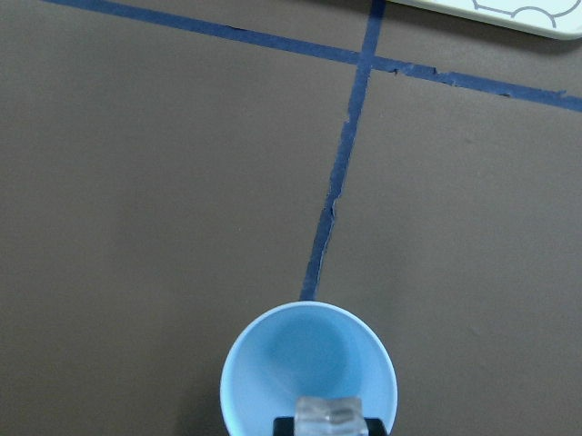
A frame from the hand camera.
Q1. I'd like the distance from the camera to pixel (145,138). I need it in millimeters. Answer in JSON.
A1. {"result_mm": 289}

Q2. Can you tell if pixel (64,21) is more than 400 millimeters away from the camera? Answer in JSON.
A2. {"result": false}

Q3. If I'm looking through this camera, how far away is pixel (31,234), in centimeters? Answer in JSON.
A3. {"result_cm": 28.1}

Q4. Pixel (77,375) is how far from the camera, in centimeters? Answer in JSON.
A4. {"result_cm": 26.6}

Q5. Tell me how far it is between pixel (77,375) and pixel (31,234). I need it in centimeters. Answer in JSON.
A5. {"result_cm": 9.8}

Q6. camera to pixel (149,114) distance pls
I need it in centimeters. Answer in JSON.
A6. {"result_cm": 29.1}

